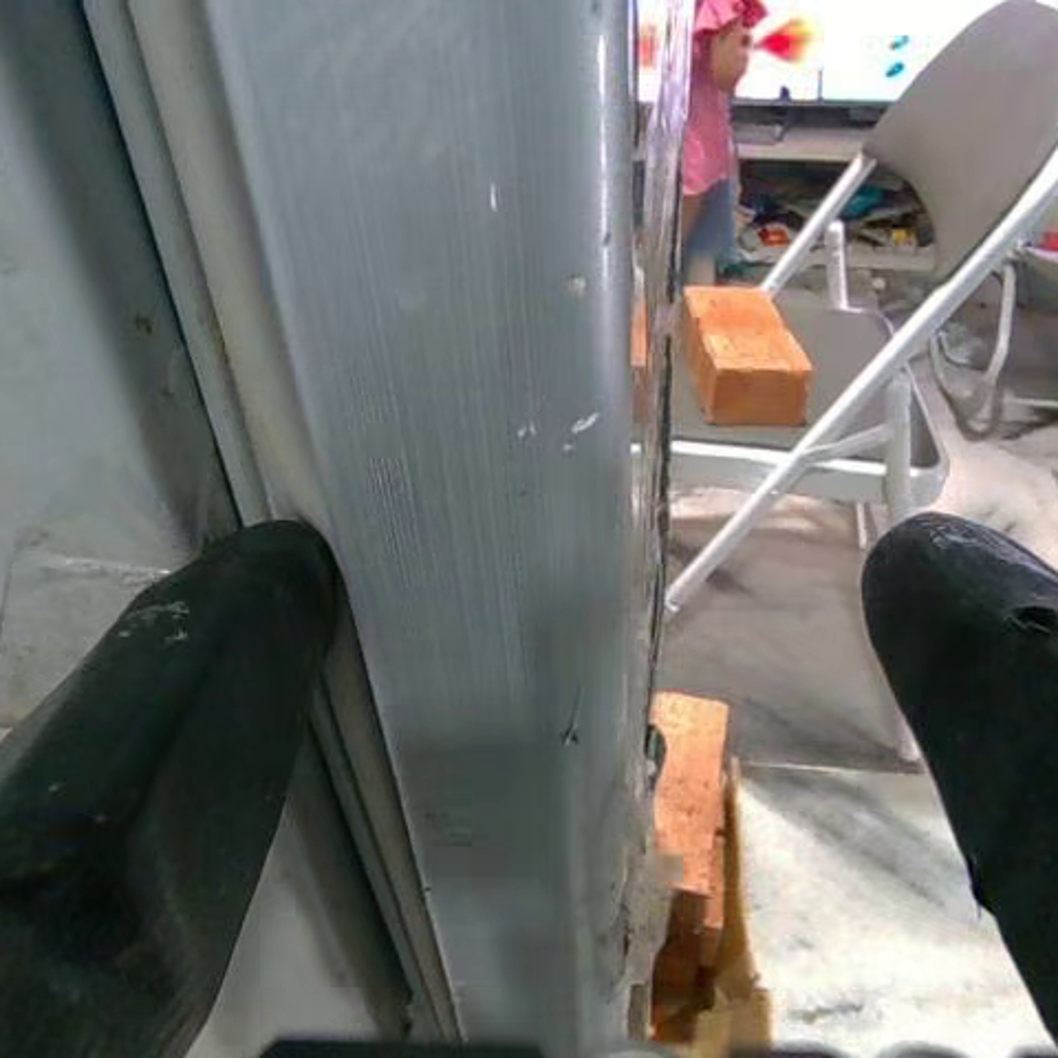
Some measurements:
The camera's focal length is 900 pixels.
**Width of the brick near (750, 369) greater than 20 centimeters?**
no

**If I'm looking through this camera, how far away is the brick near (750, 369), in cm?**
86.4 centimeters

